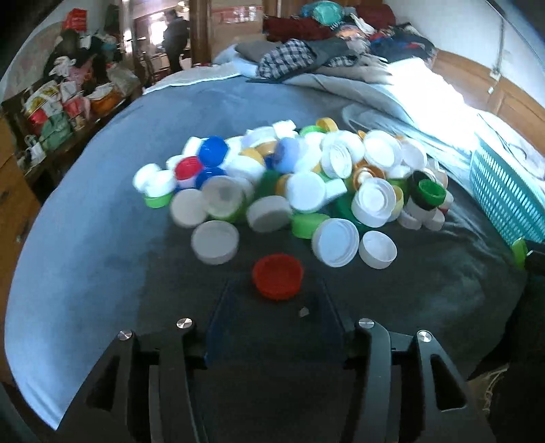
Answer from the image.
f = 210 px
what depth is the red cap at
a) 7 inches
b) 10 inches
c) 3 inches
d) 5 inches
d) 5 inches
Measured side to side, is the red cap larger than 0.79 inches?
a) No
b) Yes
b) Yes
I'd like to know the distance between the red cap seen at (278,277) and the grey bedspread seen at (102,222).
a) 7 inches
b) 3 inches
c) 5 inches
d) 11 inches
a) 7 inches
